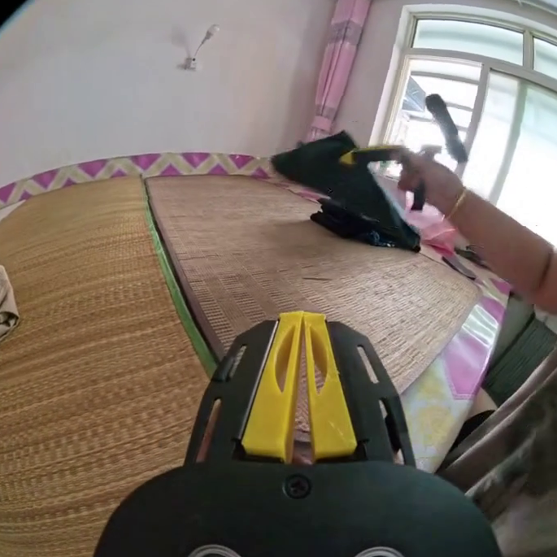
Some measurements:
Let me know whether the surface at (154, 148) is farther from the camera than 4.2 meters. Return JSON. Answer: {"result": false}
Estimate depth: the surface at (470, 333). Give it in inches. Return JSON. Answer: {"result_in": 21.2}
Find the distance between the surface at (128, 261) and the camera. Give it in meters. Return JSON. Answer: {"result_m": 0.583}
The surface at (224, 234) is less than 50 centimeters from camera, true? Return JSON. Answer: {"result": false}
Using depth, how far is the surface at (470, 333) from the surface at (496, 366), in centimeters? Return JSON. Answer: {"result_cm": 158.3}
